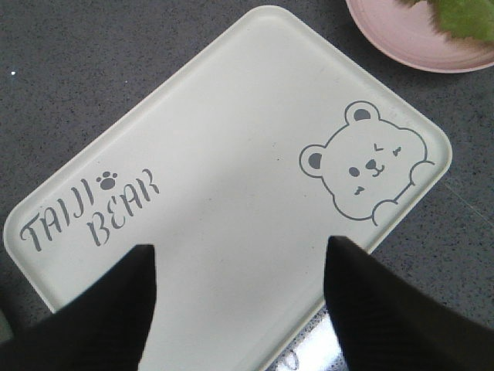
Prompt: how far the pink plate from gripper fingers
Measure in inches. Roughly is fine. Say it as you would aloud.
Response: Fifteen inches

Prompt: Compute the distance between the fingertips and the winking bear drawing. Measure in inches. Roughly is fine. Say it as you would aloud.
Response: Eleven inches

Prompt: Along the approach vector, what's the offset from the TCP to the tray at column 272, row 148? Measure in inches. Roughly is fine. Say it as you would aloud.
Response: Ten inches

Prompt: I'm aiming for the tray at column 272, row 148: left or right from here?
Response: Right

